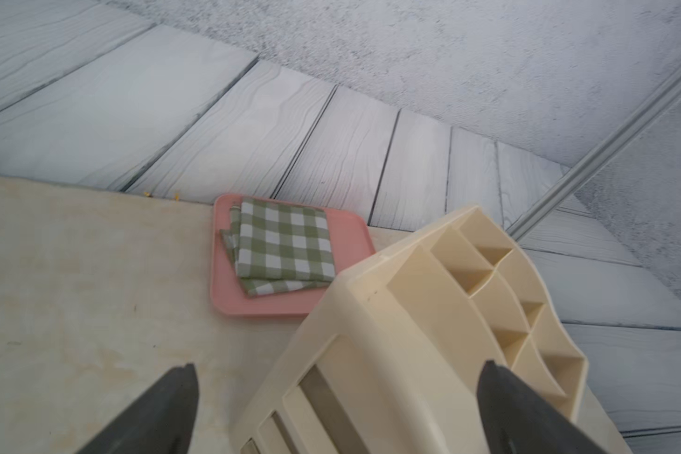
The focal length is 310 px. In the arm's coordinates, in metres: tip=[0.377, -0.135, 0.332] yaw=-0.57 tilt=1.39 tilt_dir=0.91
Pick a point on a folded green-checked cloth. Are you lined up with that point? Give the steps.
Folded green-checked cloth: pixel (282, 247)
Where the gripper would land if lowered vertically: below the image
Gap right in the image ~ 0.050 m
Gap up in the image ~ 0.308 m
Image right, in the arm's axes = (cos(yaw), sin(yaw)) = (cos(-0.57), sin(-0.57)) = (0.842, -0.540)
Image up, in the arm's axes = (-sin(yaw), cos(yaw)) = (0.540, 0.842)
Move = gap right * image right + gap up * image up = 0.050 * (0.842, -0.540) + 0.308 * (0.540, 0.842) = (0.208, 0.232) m
Target = tip + move = (0.377, -0.135) + (0.208, 0.232) = (0.585, 0.097) m
Length of the move = sqrt(0.208**2 + 0.232**2) = 0.312 m
Lined up (within 0.02 m)? 0.312 >= 0.02, so no
